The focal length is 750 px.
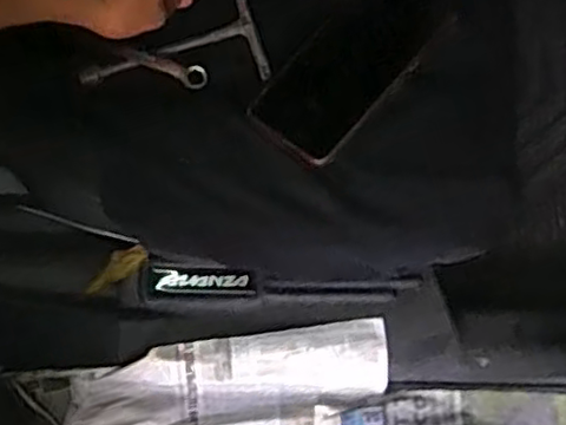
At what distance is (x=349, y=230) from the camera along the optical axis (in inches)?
22.24

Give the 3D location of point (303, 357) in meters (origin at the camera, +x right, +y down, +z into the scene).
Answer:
(0.020, 0.150, 0.794)

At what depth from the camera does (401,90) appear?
549 mm

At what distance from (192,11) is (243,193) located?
17.6cm

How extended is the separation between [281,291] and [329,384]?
112mm

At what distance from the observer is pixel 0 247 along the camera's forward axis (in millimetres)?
753

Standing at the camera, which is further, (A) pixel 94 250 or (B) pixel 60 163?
(A) pixel 94 250

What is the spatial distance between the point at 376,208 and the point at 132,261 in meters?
0.34

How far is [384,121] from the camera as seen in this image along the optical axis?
544 millimetres

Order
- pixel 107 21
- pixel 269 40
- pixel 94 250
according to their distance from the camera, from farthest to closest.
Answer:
pixel 94 250
pixel 269 40
pixel 107 21

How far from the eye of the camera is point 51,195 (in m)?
0.60

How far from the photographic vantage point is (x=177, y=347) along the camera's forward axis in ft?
2.53

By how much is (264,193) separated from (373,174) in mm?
78

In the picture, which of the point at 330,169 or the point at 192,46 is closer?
the point at 330,169

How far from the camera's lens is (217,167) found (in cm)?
56.1

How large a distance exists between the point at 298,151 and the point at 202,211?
0.303 feet

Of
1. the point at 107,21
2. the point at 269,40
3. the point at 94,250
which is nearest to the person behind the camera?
the point at 107,21

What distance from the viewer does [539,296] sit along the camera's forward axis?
2.746 feet

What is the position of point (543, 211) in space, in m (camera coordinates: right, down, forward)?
(0.322, -0.002, 0.966)

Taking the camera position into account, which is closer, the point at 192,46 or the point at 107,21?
the point at 107,21

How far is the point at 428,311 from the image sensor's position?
0.82 metres

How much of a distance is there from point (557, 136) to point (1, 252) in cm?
69.1

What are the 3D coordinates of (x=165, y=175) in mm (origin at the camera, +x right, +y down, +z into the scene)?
(-92, -29, 575)
